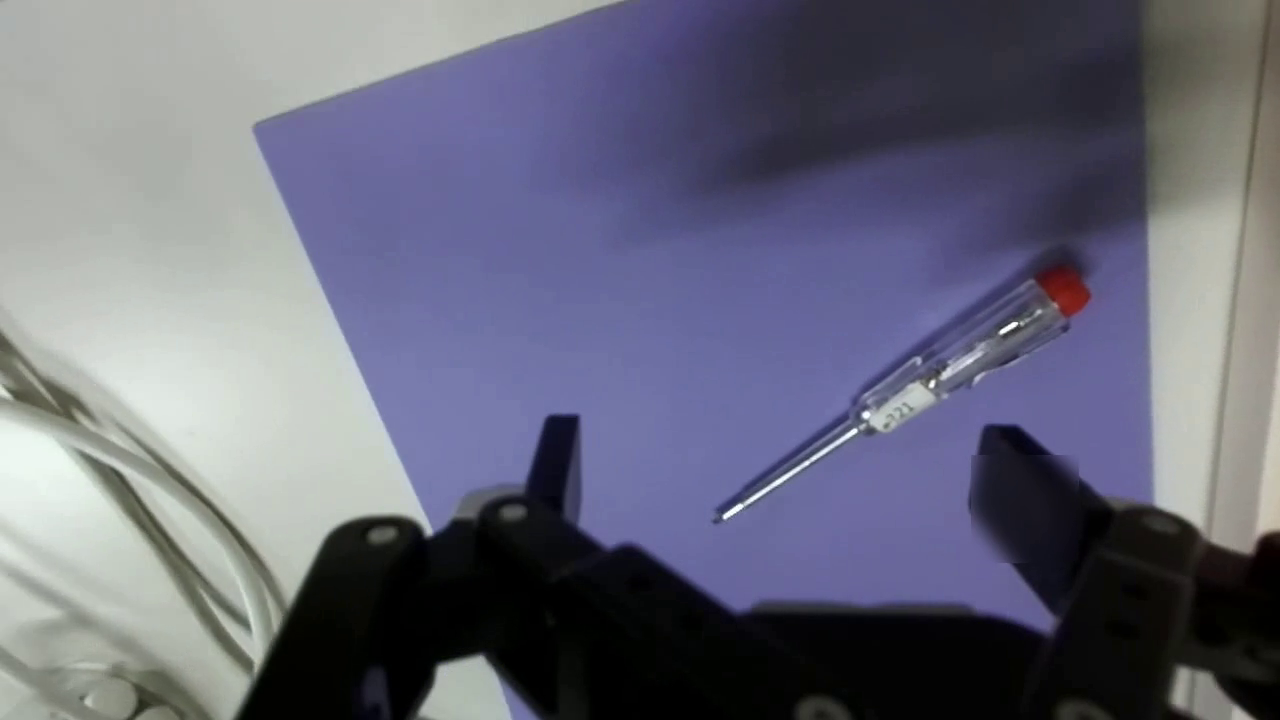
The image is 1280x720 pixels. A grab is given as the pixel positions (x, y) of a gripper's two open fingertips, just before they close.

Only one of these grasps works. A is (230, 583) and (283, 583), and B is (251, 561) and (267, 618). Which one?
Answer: A

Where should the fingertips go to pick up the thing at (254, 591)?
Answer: [[228, 584], [285, 580]]

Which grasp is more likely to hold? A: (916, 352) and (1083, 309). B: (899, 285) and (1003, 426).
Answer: B

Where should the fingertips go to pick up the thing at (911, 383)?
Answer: [[916, 315], [995, 398]]

